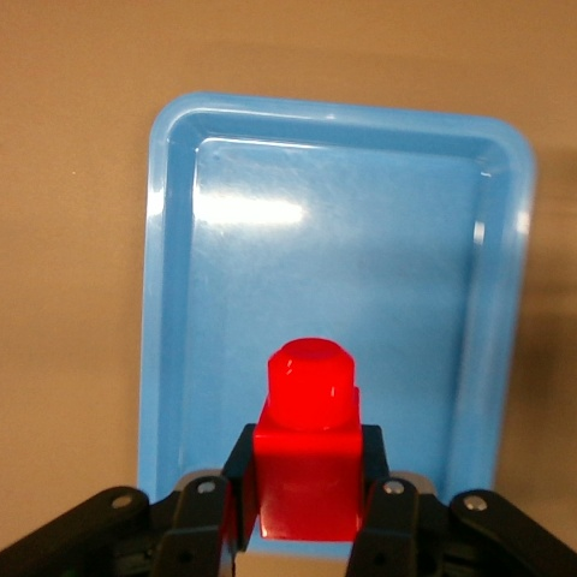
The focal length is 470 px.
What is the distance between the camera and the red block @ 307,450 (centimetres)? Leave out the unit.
13.3
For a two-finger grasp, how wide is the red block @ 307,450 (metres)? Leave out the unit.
0.032
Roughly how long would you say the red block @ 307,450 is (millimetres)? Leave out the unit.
61
